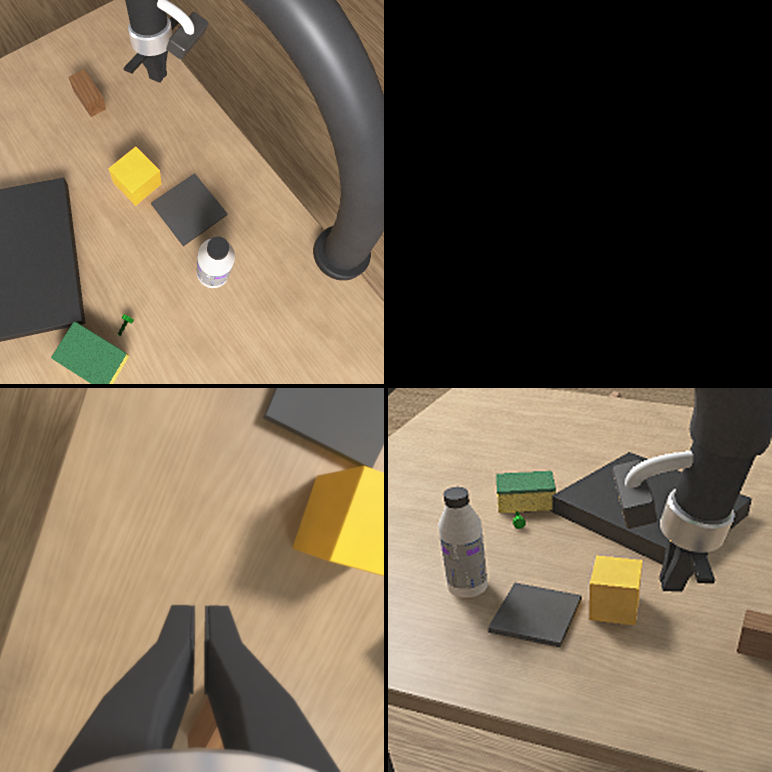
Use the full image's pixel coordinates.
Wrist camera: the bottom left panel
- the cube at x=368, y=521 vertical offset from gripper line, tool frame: 0.020 metres up
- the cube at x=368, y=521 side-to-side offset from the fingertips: 0.105 metres right
